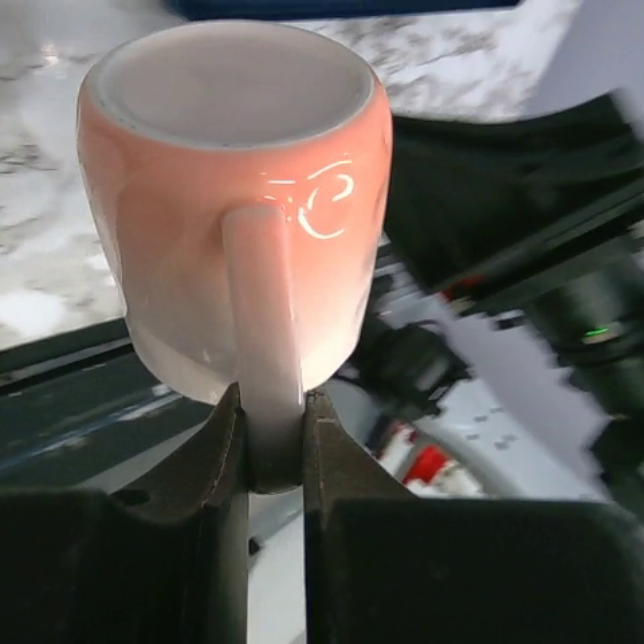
Camera-frame coordinates of the handle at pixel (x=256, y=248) (x right, y down, z forward), in centimetres? -> [-1.0, -1.7, 11.4]
In centimetres, what is the displacement from the camera's optical center to the mug? Use the axes x right, y down, z forward. -> [-1.8, -4.5, 11.8]
